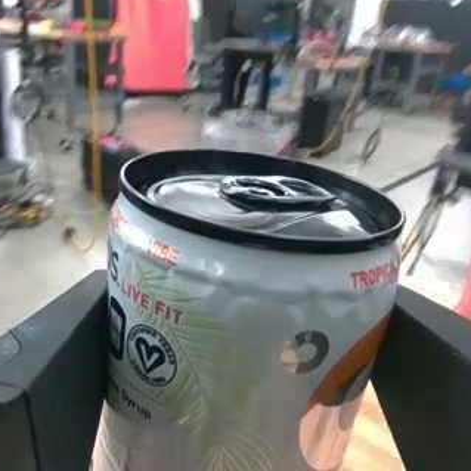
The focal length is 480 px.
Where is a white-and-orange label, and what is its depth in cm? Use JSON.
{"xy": [236, 337], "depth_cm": 7.3}
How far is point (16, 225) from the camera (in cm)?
280.1
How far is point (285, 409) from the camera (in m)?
0.078
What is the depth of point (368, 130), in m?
5.397
